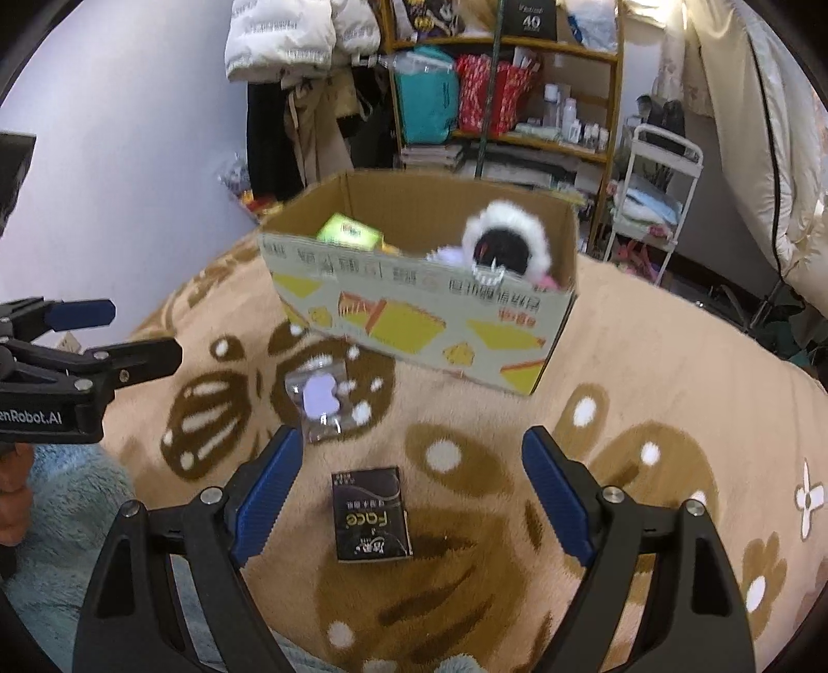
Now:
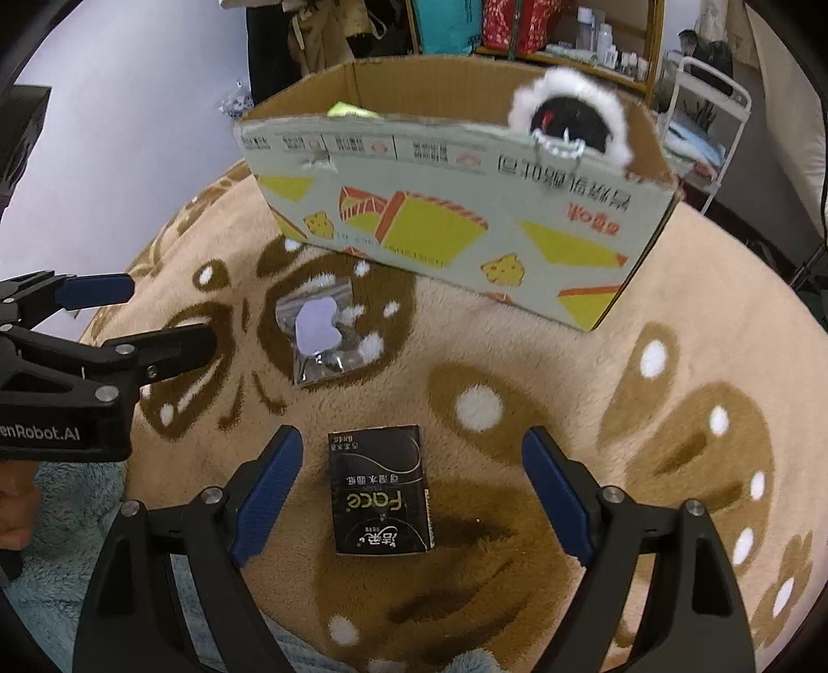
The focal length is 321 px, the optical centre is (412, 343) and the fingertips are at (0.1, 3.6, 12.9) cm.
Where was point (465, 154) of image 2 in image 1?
[427, 278]
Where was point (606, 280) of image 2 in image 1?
[532, 358]
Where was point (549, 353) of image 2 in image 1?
[496, 413]
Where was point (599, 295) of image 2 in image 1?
[528, 369]
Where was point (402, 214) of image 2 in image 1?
[385, 314]
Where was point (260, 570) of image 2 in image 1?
[269, 586]
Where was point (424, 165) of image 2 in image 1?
[400, 284]
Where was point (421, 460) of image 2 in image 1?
[401, 491]
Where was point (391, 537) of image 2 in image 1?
[380, 545]
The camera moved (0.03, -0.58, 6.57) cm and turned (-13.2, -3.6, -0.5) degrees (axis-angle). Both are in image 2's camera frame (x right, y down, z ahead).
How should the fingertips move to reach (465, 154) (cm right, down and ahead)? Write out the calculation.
Match in image 1: (427, 278)
Lens distortion: too large to triangulate
Depth by eye ~ 11.2 cm
Right of the camera ~ 2.2 cm
Down from the camera ~ -7.6 cm
Offset = (right, down, depth) - fingertips = (2.2, -7.6, 11.2) - (0.1, 3.6, 12.9) = (2.1, -11.2, -1.7) cm
Between the fingers? no
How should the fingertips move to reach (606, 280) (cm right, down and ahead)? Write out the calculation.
Match in image 1: (532, 358)
Lens distortion: too large to triangulate
Depth by eye ~ 13.5 cm
Right of the camera ~ 9.6 cm
Down from the camera ~ -3.1 cm
Offset = (right, down, depth) - fingertips = (9.6, -3.1, 13.5) - (0.1, 3.6, 12.9) = (9.5, -6.7, 0.6) cm
Between the fingers? no
